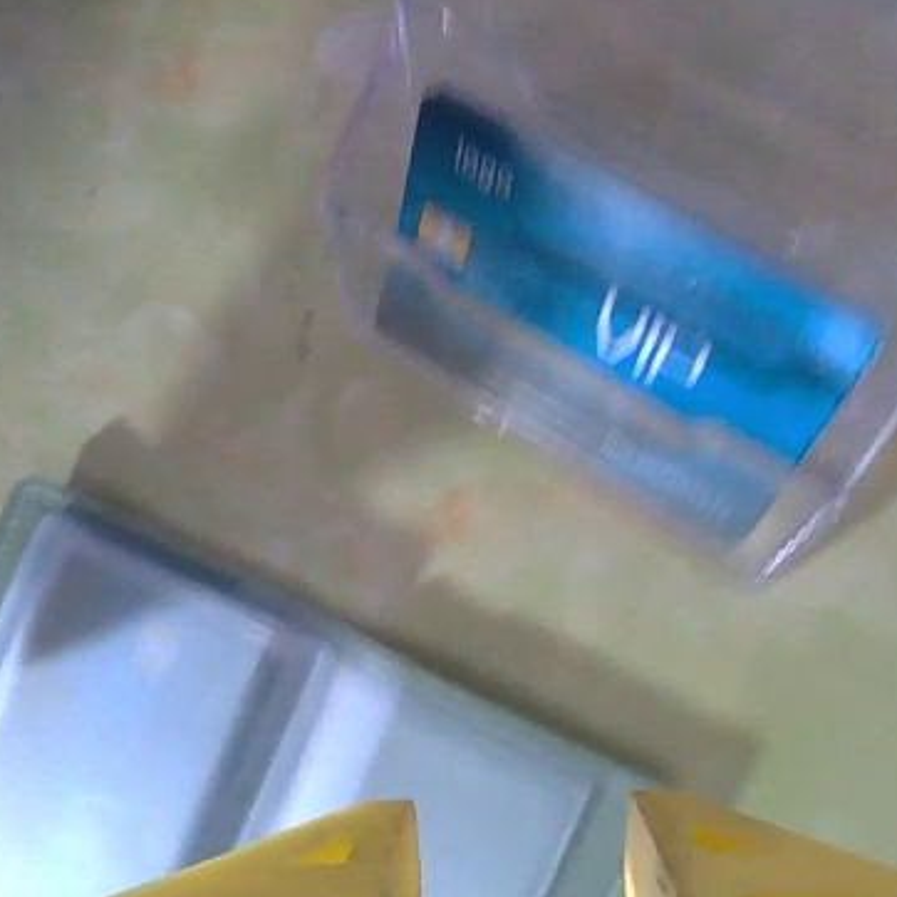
[request] With sorted(objs, key=lambda o: o.x), would the teal credit card at (665, 313) appear after or before a detection at the image's centre column?
[reply] after
[request] Relative to the teal credit card at (665, 313), is the camera's pointing error a rightward one?
[reply] no
